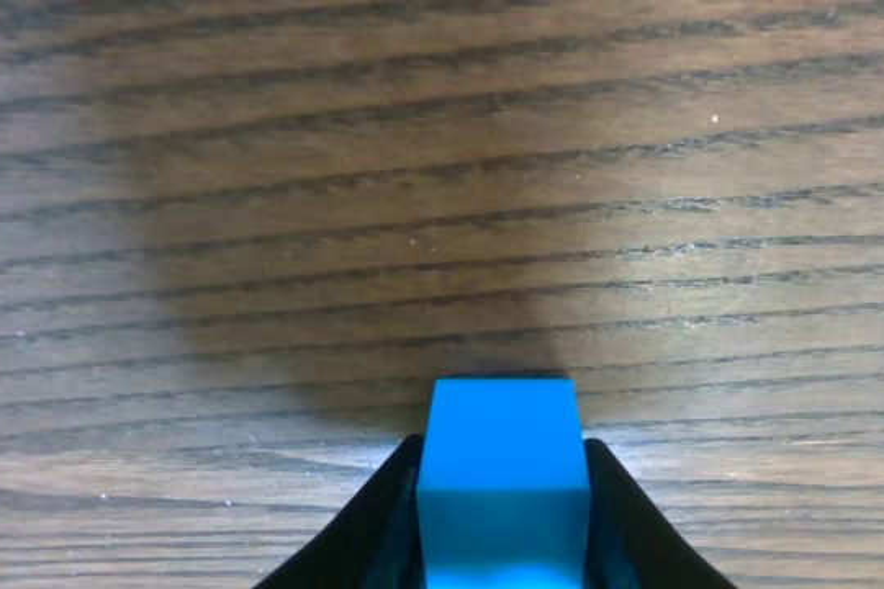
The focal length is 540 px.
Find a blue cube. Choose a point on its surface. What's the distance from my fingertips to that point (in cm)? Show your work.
Where the fingertips would meet: at (510, 465), depth ≈ 9.9 cm
Blue cube: at (501, 485), depth ≈ 7.7 cm
Ahead = object depth − fingertip depth = 7.7 − 9.9 = -2.2 cm
Right of the fingertips ≈ -0.1 cm
Down from the fingertips ≈ -0.4 cm
Total distance = √(ahead² + right² + down²) = √((-2.2)² + (-0.1)² + (-0.4)²) = 2.2 cm
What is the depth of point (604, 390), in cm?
10.5
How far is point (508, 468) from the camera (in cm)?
8.0
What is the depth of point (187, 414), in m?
0.103
